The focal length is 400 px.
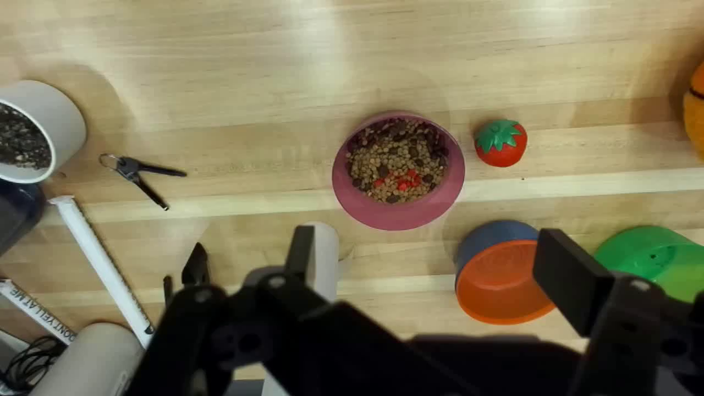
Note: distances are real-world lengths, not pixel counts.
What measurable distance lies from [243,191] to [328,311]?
35.3cm

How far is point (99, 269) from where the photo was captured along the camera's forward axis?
1.569 ft

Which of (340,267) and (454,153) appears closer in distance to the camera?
(454,153)

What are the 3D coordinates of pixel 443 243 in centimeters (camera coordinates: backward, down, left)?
(-46.2, 5.1, -10.4)

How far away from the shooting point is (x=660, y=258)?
1.514ft

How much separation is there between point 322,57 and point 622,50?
0.256 m

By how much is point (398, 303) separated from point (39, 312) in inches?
18.45

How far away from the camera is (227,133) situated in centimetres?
39.1

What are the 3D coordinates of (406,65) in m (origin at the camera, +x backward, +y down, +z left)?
(-0.353, -0.117, -0.047)

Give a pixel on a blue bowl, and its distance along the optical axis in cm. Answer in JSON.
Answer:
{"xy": [487, 237], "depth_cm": 42.1}

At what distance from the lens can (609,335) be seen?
0.087 m

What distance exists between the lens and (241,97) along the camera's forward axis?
371mm

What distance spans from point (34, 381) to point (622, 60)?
784 millimetres

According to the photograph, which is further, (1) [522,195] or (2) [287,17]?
(1) [522,195]

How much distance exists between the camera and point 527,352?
90 millimetres

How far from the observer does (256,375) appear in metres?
0.609

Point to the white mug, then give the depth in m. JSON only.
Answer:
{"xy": [64, 121], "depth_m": 0.358}

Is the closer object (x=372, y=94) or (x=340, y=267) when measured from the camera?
(x=372, y=94)

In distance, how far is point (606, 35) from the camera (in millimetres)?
337
